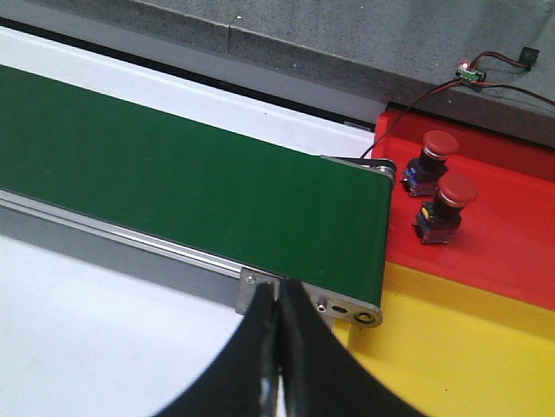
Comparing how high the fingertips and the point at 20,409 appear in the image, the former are higher.
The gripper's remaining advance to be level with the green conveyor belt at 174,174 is 11 in.
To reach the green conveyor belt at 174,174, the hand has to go left.
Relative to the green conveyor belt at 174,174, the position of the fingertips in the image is lower.
